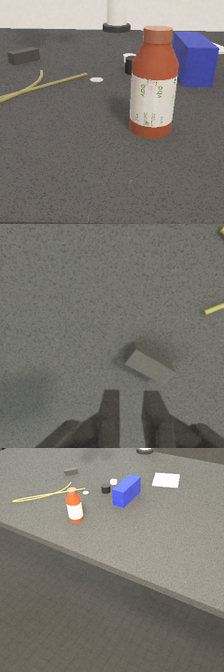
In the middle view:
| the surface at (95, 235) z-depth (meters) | 0.197 |
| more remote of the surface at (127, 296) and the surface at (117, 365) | surface at (117, 365) |
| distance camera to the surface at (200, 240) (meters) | 0.200 |
